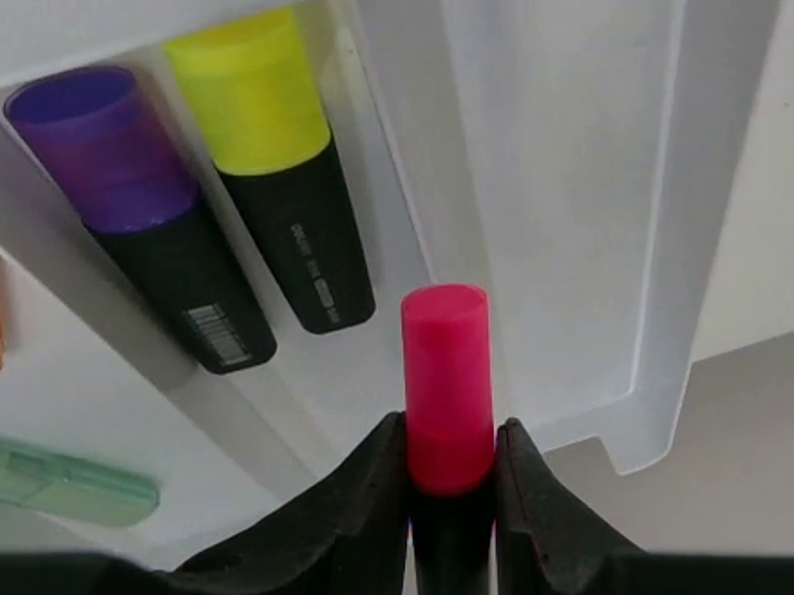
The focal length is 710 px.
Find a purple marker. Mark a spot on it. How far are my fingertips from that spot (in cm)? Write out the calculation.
Where the fingertips would meet: at (452, 428), depth ≈ 14.9 cm
Purple marker: at (89, 123), depth ≈ 13.7 cm
Forward = object depth − fingertip depth = 13.7 − 14.9 = -1.2 cm
Right of the fingertips ≈ -7.0 cm
Down from the fingertips ≈ -6.0 cm
Straight-line distance = √(forward² + right² + down²) = √((-1.2)² + (-7.0)² + (-6.0)²) = 9.3 cm
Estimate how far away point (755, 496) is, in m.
0.364
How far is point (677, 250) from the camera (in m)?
0.229
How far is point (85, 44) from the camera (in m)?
0.107
